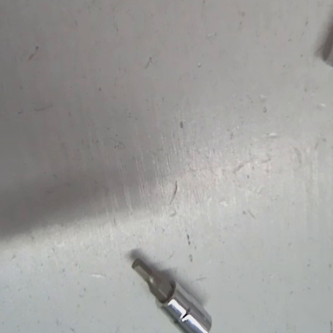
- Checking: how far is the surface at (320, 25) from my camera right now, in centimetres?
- 15.2 centimetres.
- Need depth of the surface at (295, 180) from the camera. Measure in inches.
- 6.7 inches.
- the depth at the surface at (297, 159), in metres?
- 0.168 metres.
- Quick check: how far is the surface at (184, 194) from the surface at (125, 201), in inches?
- 0.9 inches.
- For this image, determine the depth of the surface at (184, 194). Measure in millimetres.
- 158 millimetres.
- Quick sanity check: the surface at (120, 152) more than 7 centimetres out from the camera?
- Yes.
